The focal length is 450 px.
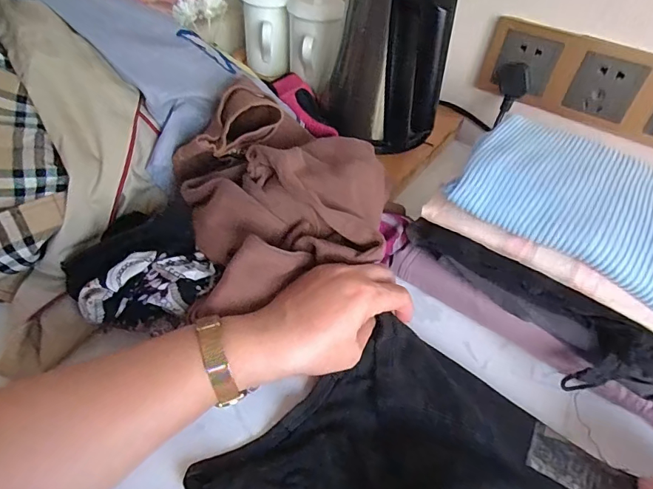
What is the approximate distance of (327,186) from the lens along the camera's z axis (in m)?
0.38

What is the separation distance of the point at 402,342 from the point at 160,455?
19.8cm

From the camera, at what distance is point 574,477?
31.5 cm

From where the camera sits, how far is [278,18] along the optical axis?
0.63 metres

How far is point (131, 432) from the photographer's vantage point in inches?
10.79

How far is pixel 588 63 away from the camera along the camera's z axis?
50.7 cm

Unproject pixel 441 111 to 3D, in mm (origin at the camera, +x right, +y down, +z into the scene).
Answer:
(154, -179, 618)

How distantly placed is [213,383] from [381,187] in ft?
0.71

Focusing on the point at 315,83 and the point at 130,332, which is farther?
the point at 315,83

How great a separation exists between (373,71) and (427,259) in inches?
9.68

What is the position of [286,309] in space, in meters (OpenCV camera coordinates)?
(-0.028, 0.046, 0.313)

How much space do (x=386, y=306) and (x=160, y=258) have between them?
0.17 metres

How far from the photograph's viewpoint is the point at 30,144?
359mm

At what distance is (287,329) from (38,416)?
0.16 meters

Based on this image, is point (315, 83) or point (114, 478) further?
point (315, 83)

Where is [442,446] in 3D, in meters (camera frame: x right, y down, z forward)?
(0.079, 0.138, 0.312)

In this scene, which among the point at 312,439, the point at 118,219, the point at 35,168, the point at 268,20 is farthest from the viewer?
the point at 268,20

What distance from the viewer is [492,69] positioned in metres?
0.56

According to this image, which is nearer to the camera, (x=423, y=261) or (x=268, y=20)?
(x=423, y=261)

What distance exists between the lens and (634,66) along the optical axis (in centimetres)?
48.5

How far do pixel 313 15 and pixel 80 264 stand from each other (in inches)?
16.94

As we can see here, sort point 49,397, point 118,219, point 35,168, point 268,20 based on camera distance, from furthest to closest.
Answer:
1. point 268,20
2. point 118,219
3. point 35,168
4. point 49,397

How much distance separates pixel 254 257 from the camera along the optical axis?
1.063ft
